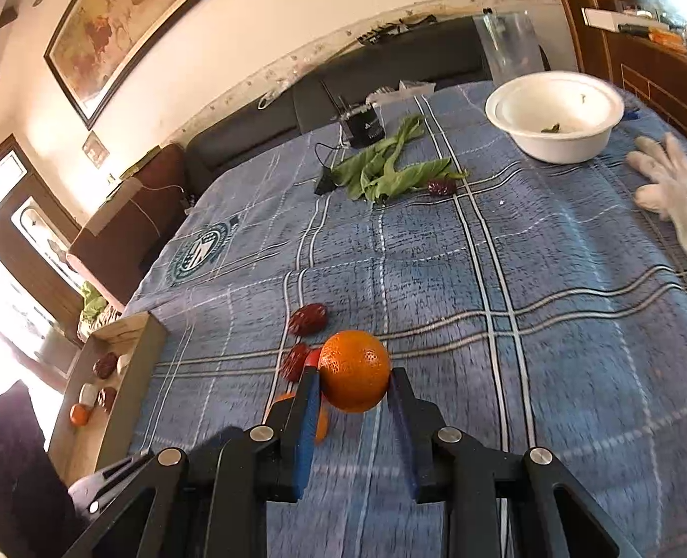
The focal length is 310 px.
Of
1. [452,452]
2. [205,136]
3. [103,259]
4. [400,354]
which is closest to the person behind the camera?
[452,452]

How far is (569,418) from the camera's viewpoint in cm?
11.0

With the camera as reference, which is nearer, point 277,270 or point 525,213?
point 525,213

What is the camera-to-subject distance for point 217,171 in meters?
1.520

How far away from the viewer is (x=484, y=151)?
0.292 m

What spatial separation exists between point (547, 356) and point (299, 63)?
158.8cm

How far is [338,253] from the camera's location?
0.900 feet

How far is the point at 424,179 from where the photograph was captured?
0.290 metres

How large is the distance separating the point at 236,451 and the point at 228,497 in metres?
0.017

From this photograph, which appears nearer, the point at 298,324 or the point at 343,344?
the point at 343,344

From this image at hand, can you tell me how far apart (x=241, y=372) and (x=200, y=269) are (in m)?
0.234

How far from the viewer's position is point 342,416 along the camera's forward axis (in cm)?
17.5

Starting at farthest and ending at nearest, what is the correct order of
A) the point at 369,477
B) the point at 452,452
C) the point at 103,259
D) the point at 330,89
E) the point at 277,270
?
1. the point at 103,259
2. the point at 330,89
3. the point at 277,270
4. the point at 369,477
5. the point at 452,452

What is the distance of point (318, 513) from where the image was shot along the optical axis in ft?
0.442

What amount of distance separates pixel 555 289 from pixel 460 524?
160 mm

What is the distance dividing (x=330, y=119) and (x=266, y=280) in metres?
1.118

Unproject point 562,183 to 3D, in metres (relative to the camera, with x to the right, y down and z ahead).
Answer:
(0.190, -0.086, 0.209)

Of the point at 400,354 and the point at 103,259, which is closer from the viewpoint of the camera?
the point at 400,354

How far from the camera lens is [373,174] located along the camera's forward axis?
346 millimetres

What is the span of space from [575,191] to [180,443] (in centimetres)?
40.2

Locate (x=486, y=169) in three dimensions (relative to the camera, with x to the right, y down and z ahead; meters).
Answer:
(0.142, -0.111, 0.270)

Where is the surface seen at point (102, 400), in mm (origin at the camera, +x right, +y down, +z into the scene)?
(-287, 138, 259)

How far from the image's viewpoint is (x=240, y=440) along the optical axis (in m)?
0.073
